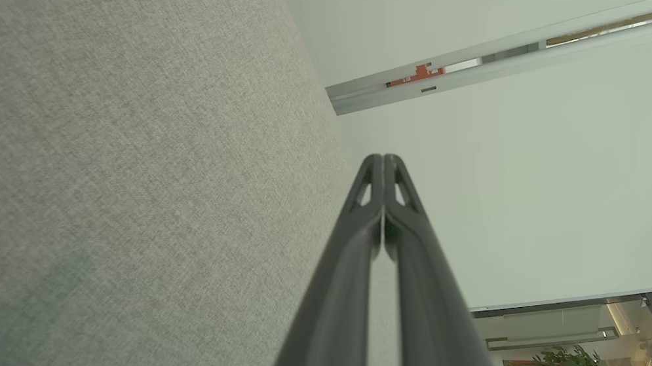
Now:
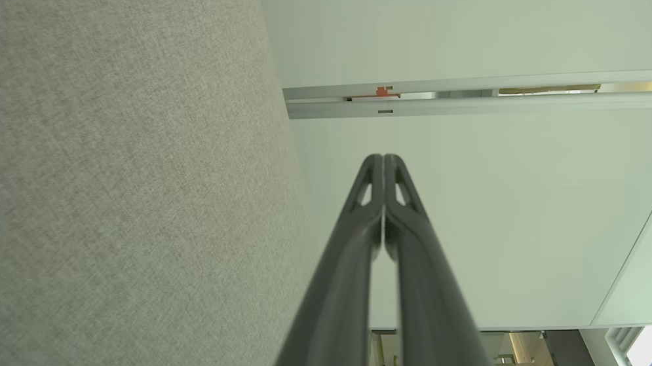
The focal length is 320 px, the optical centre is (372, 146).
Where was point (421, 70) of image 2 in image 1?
[457, 38]
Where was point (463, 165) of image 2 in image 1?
[521, 129]
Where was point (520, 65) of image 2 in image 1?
[565, 9]
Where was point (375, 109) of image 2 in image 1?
[418, 88]
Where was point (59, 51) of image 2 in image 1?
[116, 62]
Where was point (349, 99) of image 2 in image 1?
[391, 84]
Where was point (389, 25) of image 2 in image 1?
[416, 0]
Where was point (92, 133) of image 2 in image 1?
[156, 130]
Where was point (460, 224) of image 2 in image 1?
[529, 191]
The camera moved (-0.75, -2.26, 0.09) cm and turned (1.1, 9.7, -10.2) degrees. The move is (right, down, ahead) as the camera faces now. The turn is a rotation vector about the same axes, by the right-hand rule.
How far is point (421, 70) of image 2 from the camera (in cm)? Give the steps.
In image 1: (457, 38)
Lens distortion: small
Corrected for the turn = (457, 38) rotated by (-1.1, -9.7, 10.2) degrees = (417, 60)
Shift in y = 60 - 70 = -10 px
Pixels from centre = 60 - 146 = -86 px
Depth = (focal length × move down - pixels from centre × move ahead) / shift = (320 × (-2.26) - (-86) × 0.09) / (-10) = (-723.2 - (-7.74)) / (-10) = -715.46 / (-10) = 71.5 cm
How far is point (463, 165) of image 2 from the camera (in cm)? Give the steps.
In image 1: (521, 129)
Lens distortion: small
Corrected for the turn = (521, 129) rotated by (-1.1, -9.7, 10.2) degrees = (460, 156)
Shift in y = 156 - 165 = -9 px, too small to triangulate
Depth ≈ 82.2 cm
